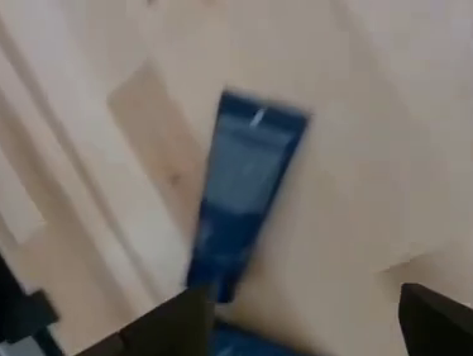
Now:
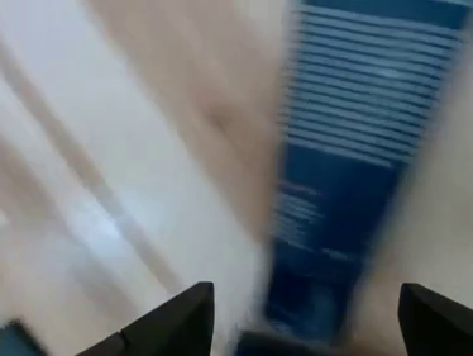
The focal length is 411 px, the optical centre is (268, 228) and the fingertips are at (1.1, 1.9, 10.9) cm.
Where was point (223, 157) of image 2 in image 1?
[174, 200]
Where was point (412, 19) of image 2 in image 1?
[263, 147]
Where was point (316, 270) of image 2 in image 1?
[216, 266]
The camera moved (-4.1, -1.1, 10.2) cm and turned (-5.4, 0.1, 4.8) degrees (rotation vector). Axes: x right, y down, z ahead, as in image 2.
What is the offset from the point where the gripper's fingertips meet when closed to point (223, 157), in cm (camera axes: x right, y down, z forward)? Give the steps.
Same point in image 1: (174, 200)
Lens distortion: small
Without the rotation = (174, 200) rotated by (5.4, -0.1, -4.8) degrees = (169, 169)
Parallax in x = 169 - 223 = -54 px
Pixels from centre = 169 - 268 = -99 px
Depth = (focal length · move right - pixels from centre · move ahead) / parallax = (411 · (-4.1) - (-99) · 10.2) / (-54) = (-1685.1 - (-1009.8)) / (-54) = -675.3 / (-54) = 12.5 cm
Right of the camera = (x - centre x) · depth / focal length = (223 - 268) · 12.5 / 411 = -1.4 cm
Down from the camera = (y - centre y) · depth / focal length = (157 - 228) · 12.5 / 411 = -2.2 cm
From the fingertips = (right, down, depth) - fingertips = (-1.4, -2.2, 12.5) - (1.1, 1.9, 10.9) = (-2.5, -4.1, 1.6) cm
Between the fingers? no
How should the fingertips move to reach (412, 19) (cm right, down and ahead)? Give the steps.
Same point in image 1: (263, 147)
Lens distortion: small
Without the rotation = (263, 147) rotated by (5.4, -0.1, -4.8) degrees = (254, 107)
Parallax in x = 254 - 412 = -158 px
Pixels from centre = 254 - 268 = -14 px
Depth = (focal length · move right - pixels from centre · move ahead) / parallax = (411 · (-4.1) - (-14) · 10.2) / (-158) = (-1685.1 - (-142.8)) / (-158) = -1542.3 / (-158) = 9.8 cm
Right of the camera = (x - centre x) · depth / focal length = (412 - 268) · 9.8 / 411 = 3.4 cm
Down from the camera = (y - centre y) · depth / focal length = (19 - 228) · 9.8 / 411 = -5.0 cm
From the fingertips = (right, down, depth) - fingertips = (3.4, -5.0, 9.8) - (1.1, 1.9, 10.9) = (2.3, -6.9, -1.1) cm
Between the fingers? no
